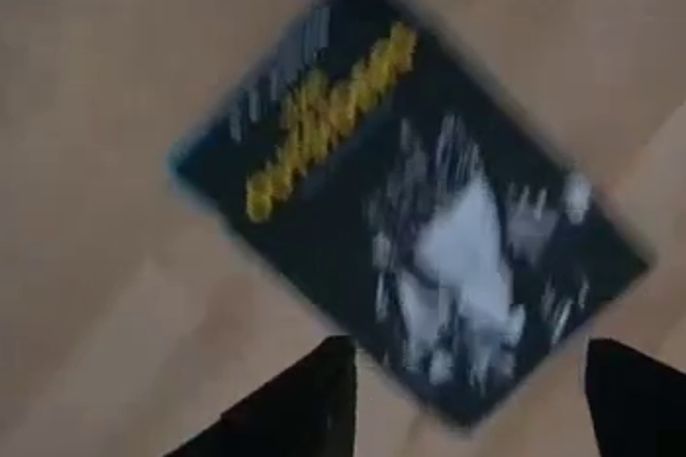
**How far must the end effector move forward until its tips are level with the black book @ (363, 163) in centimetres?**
21.3 cm

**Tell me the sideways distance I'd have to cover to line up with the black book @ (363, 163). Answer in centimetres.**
3.4 cm left

